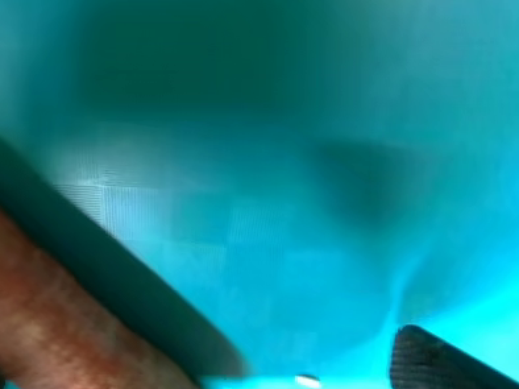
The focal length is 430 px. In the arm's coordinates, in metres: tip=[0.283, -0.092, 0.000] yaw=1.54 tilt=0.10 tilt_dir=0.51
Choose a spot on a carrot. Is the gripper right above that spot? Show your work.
Carrot: at (99, 380)
Where the gripper would land: (196, 322)
Offset right in the picture: about -0.019 m
Offset up in the picture: about 0.005 m, ignoring height (the point only appears below the landing spot because of the viewpoint)
Picture right, in the arm's axes = (cos(yaw), sin(yaw)) = (cos(1.54), sin(1.54)) = (0.031, 1.000)
Picture up, in the arm's axes = (-sin(yaw), cos(yaw)) = (-1.000, 0.031)
Move = offset right * picture right + offset up * picture up = -0.019 * (0.031, 1.000) + 0.005 * (-1.000, 0.031) = (-0.006, -0.019) m
New position = tip + move = (0.283, -0.092) + (-0.006, -0.019) = (0.277, -0.111) m
Length of the move = sqrt((-0.006)^2 + (-0.019)^2) = 0.01992 m
Lined up (within 0.02 m)? 0.01992 < 0.02, so yes
